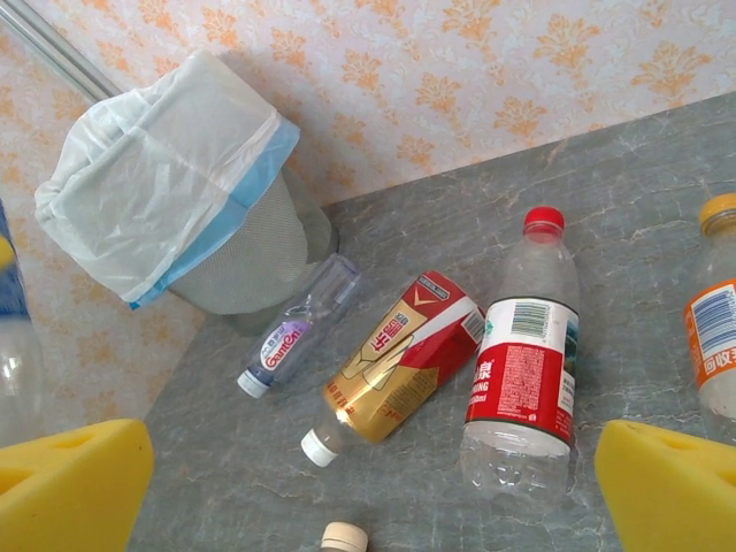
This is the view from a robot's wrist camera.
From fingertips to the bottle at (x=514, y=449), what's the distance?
196 millimeters

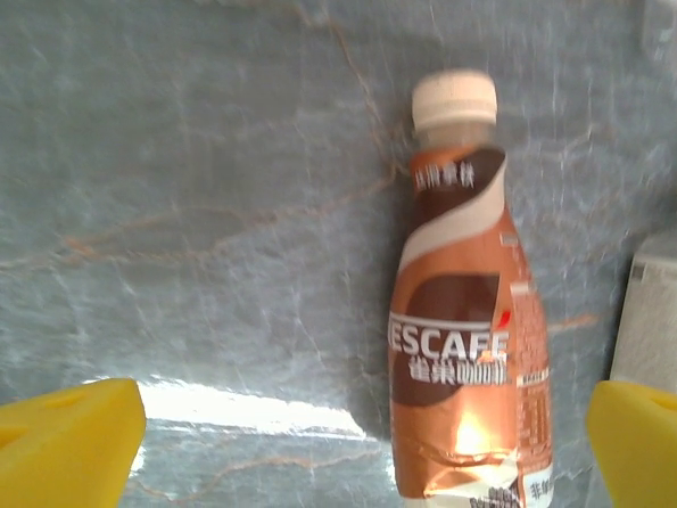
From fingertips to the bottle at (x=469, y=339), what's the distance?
66 millimeters

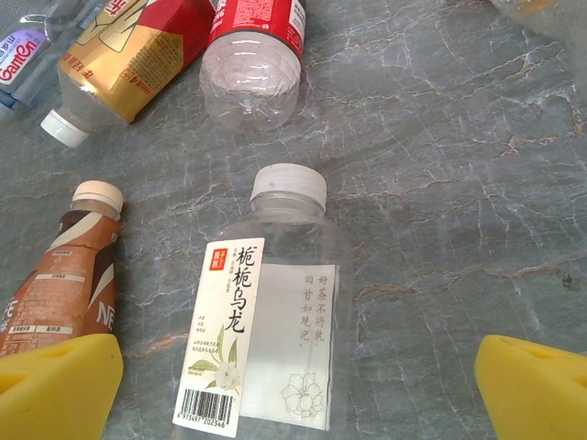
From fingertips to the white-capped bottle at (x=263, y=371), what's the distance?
71 millimeters

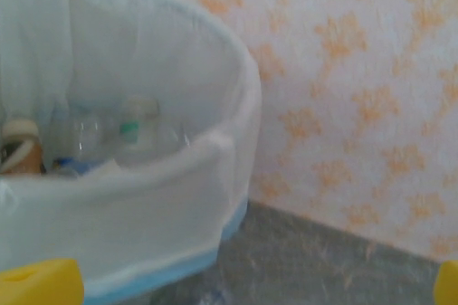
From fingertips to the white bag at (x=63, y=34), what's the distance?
344 millimeters

